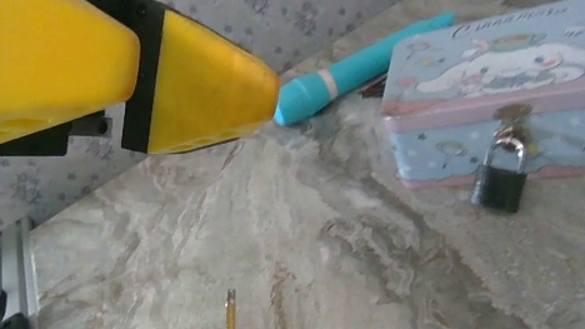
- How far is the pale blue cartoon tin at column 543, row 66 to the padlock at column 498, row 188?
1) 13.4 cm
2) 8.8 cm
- 2
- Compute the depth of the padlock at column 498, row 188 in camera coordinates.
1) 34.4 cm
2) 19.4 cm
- 1
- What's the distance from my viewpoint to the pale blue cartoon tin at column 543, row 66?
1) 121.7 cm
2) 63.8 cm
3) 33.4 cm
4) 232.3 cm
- 3
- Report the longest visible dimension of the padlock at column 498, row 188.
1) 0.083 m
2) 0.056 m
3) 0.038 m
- 2
